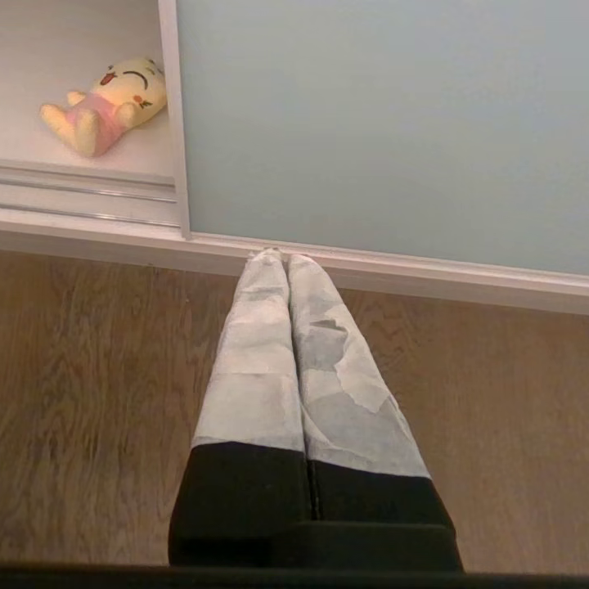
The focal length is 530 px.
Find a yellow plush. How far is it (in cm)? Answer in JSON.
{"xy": [123, 99], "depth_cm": 70.6}
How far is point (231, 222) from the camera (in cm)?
66.1
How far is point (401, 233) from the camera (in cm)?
64.7
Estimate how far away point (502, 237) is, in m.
0.634
